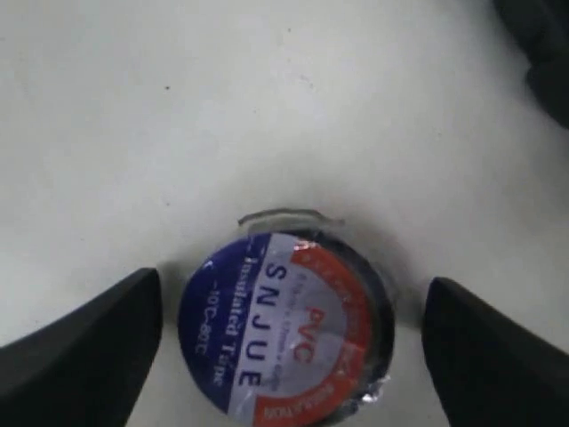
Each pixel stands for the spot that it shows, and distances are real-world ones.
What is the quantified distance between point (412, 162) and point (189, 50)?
0.075 m

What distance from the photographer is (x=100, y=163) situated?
13.2 cm

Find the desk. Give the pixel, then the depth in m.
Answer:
[179,107], 0.132 m

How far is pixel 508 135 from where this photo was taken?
0.428 ft

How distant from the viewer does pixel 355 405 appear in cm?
10.5

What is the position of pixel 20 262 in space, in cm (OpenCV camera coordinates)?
(-7.8, 2.0, 13.2)

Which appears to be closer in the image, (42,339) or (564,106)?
(42,339)

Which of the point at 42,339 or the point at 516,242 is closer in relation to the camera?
the point at 42,339

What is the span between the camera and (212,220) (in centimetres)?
13.1

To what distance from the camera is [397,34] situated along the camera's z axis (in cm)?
13.1

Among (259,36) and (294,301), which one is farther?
(259,36)

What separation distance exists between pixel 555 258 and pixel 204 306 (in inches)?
4.03

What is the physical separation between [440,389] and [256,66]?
98mm

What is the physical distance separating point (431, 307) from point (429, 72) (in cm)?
6.9

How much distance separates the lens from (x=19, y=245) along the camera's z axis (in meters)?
0.132

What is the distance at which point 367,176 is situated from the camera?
5.16 inches

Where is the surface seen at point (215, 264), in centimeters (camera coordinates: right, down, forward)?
(-1.7, 1.7, 10.7)

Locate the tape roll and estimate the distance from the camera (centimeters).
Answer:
(284,342), 10.3 centimeters

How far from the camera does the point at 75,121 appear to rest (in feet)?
0.433
